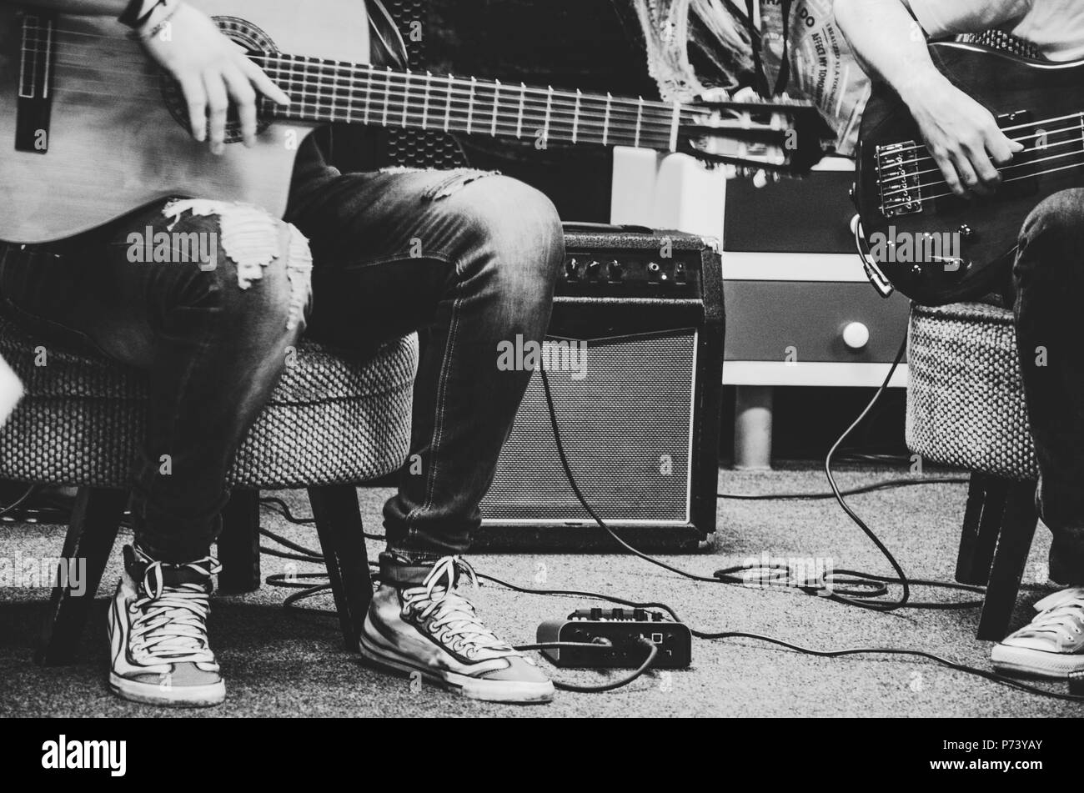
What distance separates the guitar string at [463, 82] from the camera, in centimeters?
196.5
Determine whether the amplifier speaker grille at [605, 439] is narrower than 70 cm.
Yes.
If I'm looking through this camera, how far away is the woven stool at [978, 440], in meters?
2.136
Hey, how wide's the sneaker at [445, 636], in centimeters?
11.8
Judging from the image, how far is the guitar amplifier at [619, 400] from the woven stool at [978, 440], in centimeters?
59.1
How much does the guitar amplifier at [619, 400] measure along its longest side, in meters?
0.445
